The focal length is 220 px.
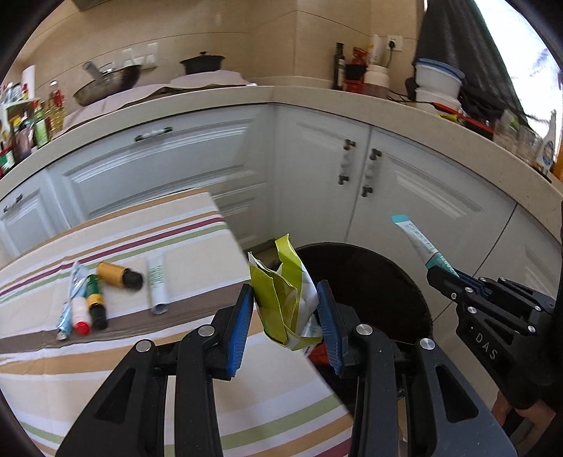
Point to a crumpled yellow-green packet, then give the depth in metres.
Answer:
[282,299], 0.107 metres

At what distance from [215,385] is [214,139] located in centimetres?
67.5

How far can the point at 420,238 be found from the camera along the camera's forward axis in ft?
0.57

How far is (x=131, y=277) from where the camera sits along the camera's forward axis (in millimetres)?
188

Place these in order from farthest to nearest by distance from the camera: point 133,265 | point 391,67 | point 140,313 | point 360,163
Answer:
point 391,67
point 360,163
point 133,265
point 140,313

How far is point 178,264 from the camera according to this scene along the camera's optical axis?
23.1 cm

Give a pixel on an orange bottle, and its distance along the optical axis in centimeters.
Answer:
[118, 276], 18.4 centimeters

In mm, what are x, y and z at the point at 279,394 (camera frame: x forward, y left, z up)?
(132, 4, -121)

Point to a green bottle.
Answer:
(95, 299)

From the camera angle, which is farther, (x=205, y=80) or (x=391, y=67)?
(x=391, y=67)

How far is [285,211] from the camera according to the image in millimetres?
865

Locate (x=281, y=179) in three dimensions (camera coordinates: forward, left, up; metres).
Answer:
(0.804, 0.012, 0.214)

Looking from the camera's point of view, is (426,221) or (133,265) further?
(426,221)

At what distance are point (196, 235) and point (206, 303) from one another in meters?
0.11

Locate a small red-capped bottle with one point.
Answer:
(80,315)

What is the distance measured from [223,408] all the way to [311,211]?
0.64 m

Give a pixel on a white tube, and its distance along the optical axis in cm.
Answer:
(157, 283), 19.2 cm

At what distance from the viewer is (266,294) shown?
10.7 centimetres

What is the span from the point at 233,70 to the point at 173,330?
128.1 centimetres

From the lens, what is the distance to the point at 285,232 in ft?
3.06

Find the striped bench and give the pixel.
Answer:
(88,385)

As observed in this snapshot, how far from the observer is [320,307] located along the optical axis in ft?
0.34

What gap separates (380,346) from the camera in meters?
0.06
